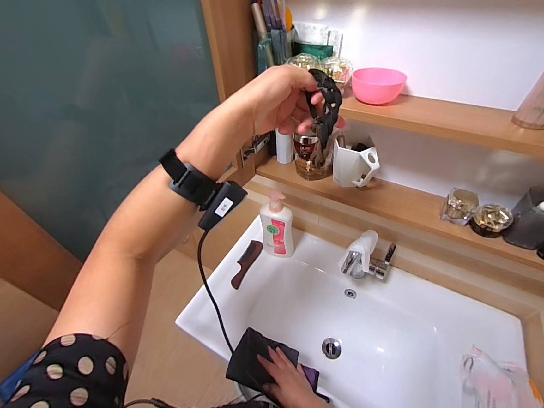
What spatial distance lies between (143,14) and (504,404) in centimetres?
127.2

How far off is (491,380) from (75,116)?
945 millimetres

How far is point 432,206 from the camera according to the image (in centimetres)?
51.8

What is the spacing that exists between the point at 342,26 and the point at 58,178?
1.712ft

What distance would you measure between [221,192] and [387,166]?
41.1cm

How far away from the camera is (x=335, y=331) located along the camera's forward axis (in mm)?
807

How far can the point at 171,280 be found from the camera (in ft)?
5.125

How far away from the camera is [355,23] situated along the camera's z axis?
0.421 m

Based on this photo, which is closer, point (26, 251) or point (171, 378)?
point (26, 251)

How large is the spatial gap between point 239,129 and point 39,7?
2.439 ft

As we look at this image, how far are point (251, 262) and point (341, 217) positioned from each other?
0.332 m

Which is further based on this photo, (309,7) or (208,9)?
(309,7)

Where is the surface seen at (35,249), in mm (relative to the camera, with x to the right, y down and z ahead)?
(-287, 55, 297)

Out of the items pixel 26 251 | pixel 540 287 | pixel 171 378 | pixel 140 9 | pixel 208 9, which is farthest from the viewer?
pixel 171 378

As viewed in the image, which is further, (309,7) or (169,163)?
(309,7)

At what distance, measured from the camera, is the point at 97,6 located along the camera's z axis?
28.94 inches

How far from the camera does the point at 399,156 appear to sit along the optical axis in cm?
52.2

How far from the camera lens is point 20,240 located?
279mm

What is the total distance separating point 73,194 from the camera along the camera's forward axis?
0.389 meters

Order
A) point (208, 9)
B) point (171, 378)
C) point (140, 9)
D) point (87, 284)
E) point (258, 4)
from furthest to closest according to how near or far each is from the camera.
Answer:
point (171, 378) > point (140, 9) > point (258, 4) > point (208, 9) > point (87, 284)

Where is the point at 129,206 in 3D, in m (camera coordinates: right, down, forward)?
(-0.159, 0.003, 0.272)

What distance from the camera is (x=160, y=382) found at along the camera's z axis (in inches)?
49.31

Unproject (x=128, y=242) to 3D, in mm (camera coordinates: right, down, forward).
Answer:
(-159, 43, 270)
